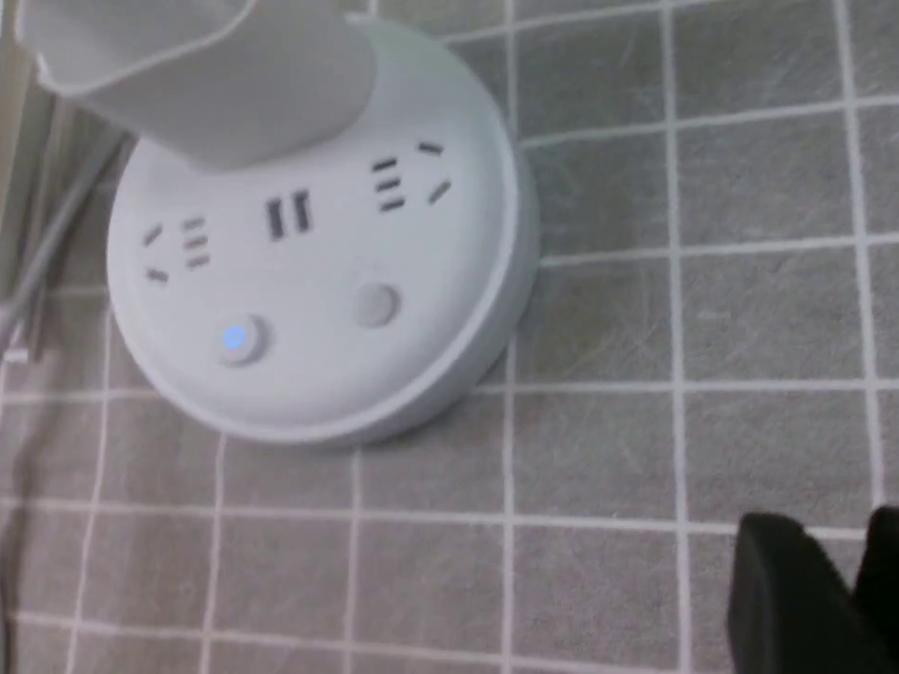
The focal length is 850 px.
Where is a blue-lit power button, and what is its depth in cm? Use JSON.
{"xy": [243, 330], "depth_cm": 24.7}
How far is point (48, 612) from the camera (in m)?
0.283
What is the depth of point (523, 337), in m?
0.255
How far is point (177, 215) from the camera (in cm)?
26.6
